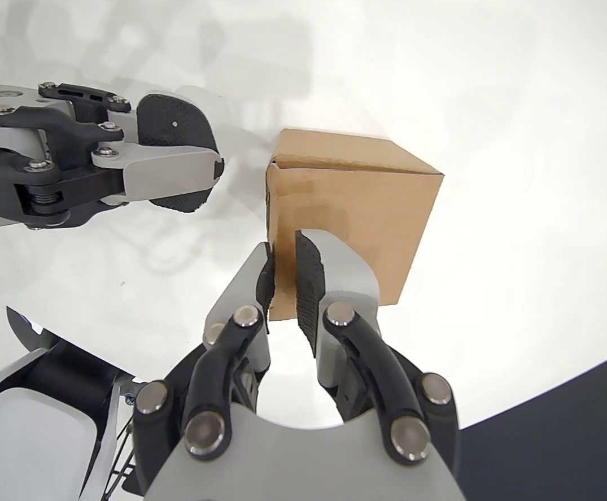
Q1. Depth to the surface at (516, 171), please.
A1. 0.203 meters.

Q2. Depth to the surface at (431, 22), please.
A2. 0.157 meters.

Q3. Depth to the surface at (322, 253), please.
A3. 0.092 meters.

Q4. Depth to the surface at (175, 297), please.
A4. 0.274 meters.

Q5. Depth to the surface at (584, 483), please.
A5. 0.362 meters.

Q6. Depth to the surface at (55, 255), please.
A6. 0.249 meters.

